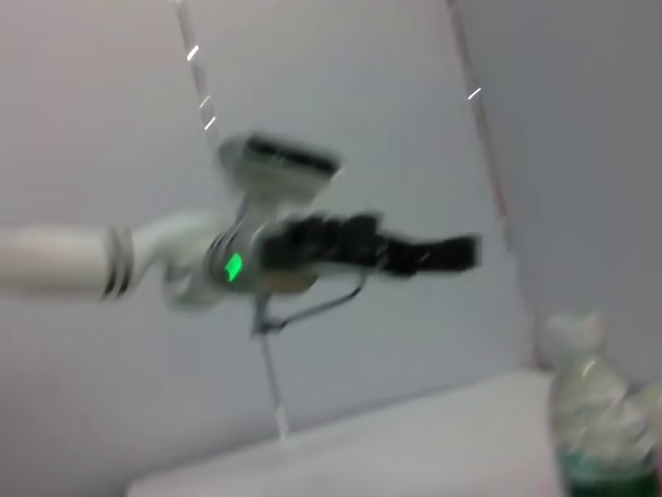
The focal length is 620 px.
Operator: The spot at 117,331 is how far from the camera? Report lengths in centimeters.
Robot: 83.2 cm
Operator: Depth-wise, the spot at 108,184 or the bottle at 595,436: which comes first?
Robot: The bottle at 595,436
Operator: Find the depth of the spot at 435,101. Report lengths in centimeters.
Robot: 94.8 cm
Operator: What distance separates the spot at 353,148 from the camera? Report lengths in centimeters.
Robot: 91.6 cm
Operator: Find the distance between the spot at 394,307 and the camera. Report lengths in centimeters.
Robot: 92.9 cm
